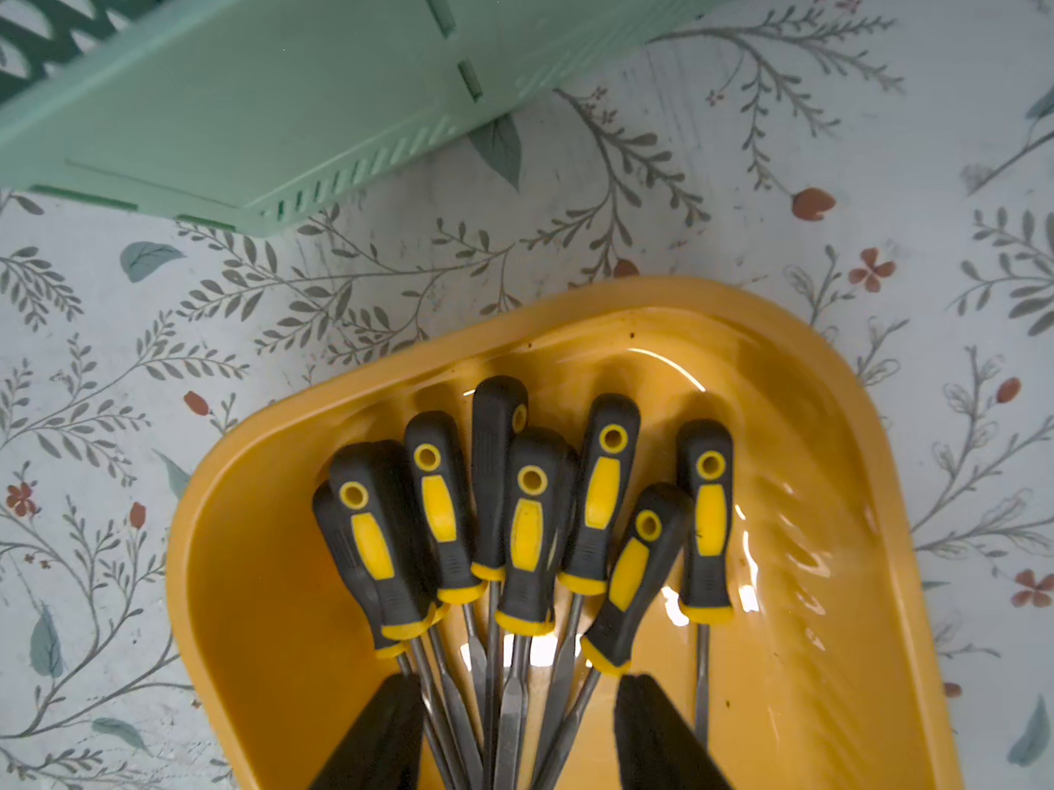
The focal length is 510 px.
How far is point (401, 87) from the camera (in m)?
0.117
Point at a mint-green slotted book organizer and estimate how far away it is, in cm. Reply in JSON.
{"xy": [222, 103], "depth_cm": 9.5}
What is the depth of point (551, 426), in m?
0.171
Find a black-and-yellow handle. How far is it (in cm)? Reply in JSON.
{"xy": [659, 532], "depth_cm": 15.2}
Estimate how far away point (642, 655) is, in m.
0.184
